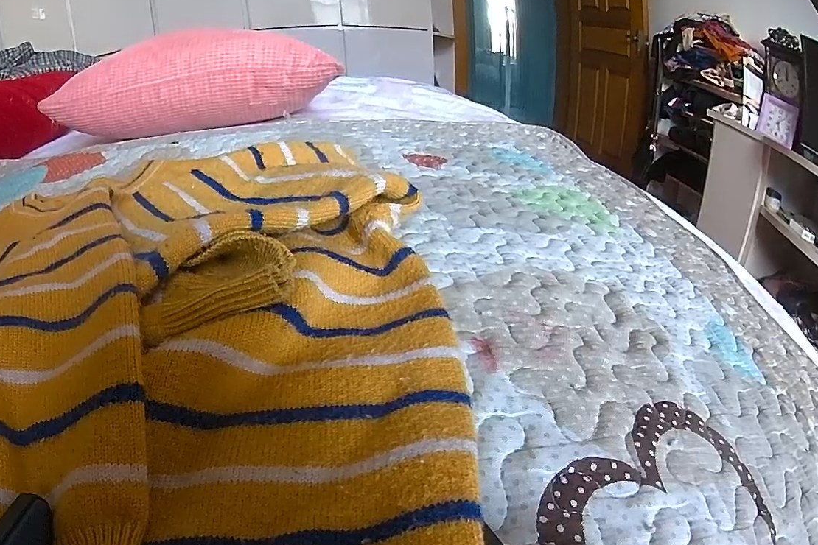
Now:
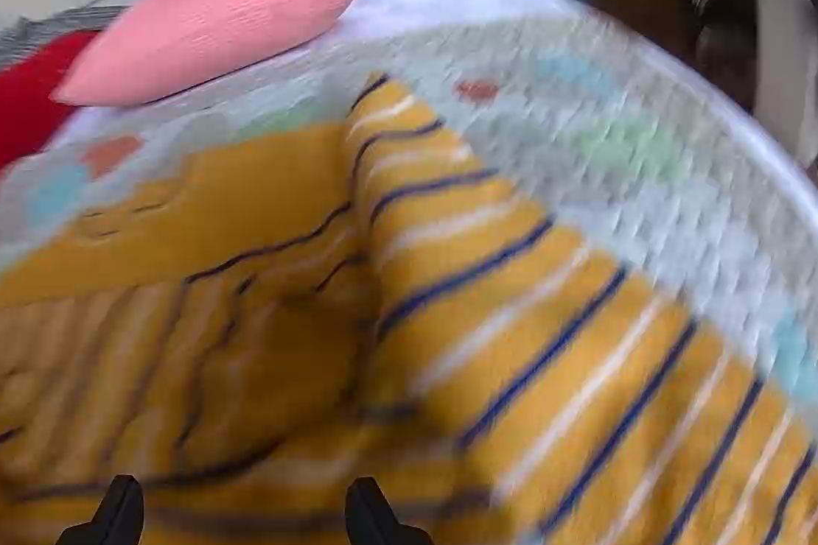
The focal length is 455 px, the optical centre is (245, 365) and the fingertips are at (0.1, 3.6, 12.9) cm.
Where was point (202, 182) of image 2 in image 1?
[156, 177]
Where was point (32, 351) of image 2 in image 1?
out of view
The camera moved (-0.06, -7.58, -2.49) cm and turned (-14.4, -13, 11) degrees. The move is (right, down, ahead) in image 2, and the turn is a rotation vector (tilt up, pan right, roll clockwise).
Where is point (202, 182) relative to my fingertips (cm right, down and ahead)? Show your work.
In image 1: (156, 177)
Lens distortion: small
Corrected for the turn = (156, 177) rotated by (14.4, 13, -11) degrees = (205, 47)
Disparity in y = 47 - 182 = -135 px
Pixels from centre = 47 - 365 = -318 px
Depth = (focal length * move down - pixels from centre * move ahead) / disparity = (455 * (-7.58) - (-318) * (-2.49)) / (-135) = (-3448.9 - 791.82) / (-135) = -4240.72 / (-135) = 31.4 cm
Right of the camera ~ -3.1 cm
Down from the camera ~ -13.5 cm
From the fingertips = (right, down, depth) - fingertips = (-3.1, -13.5, 31.4) - (0.1, 3.6, 12.9) = (-3.2, -17.1, 18.5) cm
Between the fingers? no
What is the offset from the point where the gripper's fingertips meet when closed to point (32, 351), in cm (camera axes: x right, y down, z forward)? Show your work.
In image 1: out of view, so can't triangulate
Depth by eye ~ 28.9 cm
Right of the camera ~ -14.6 cm
Down from the camera ~ -1.0 cm
From the fingertips = (right, down, depth) - fingertips = (-14.6, -1.0, 28.9) - (0.1, 3.6, 12.9) = (-14.7, -4.6, 16.0) cm
Between the fingers? no
